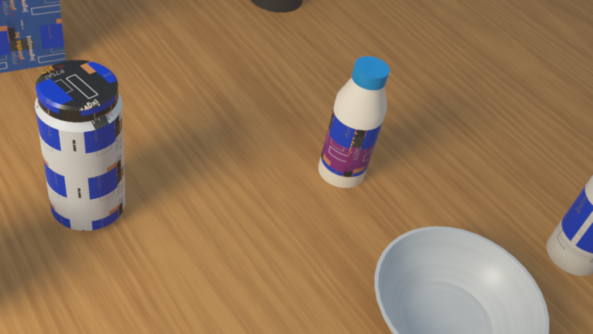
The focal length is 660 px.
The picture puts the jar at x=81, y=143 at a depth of 0.473 m.
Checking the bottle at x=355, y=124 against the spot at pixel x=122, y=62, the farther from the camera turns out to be the spot at pixel x=122, y=62.
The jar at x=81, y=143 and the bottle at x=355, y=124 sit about 0.229 m from each other.
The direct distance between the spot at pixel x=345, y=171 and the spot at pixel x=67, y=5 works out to 0.392 m.
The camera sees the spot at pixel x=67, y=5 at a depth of 0.763 m.
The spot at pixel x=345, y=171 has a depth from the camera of 0.615 m.
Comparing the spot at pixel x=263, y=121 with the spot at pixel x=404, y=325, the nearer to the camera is the spot at pixel x=404, y=325.
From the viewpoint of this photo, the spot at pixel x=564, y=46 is 0.879 m away.
